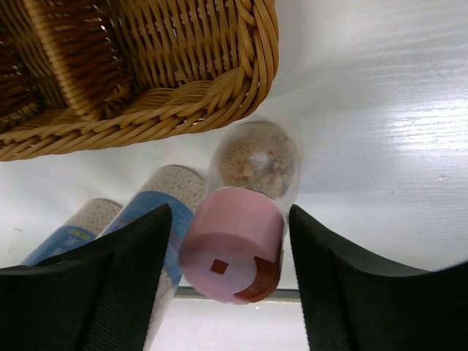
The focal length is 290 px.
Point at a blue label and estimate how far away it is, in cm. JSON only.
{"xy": [145, 201], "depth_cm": 18.9}
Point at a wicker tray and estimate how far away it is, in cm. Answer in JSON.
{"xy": [122, 72], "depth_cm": 18.1}
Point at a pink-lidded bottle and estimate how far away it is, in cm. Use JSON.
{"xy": [231, 250], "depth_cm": 11.6}
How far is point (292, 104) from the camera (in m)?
0.189
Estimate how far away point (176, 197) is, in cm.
19.9
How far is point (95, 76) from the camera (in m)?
0.158
